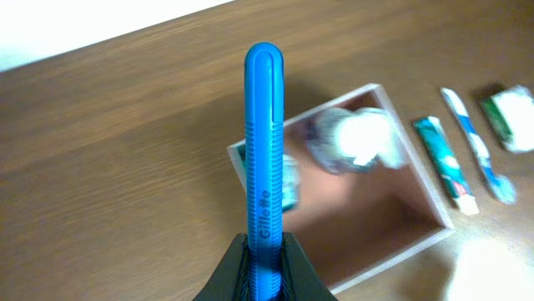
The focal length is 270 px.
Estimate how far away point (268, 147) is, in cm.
7.4
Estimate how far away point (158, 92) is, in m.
0.405
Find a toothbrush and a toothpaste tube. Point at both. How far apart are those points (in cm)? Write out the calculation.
Toothbrush: pixel (501, 186), depth ≈ 39.7 cm
Toothpaste tube: pixel (427, 125), depth ≈ 40.7 cm
Gap across the image ≈ 13.9 cm
Depth gap = 40.7 - 39.7 = 1.0 cm
Straight-line distance = sqrt(gap across the image^2 + depth gap^2) = sqrt(13.9^2 + 1.0^2) = 13.9 cm
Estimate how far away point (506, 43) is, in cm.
44.6
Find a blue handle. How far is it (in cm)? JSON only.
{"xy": [264, 61], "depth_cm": 6.6}
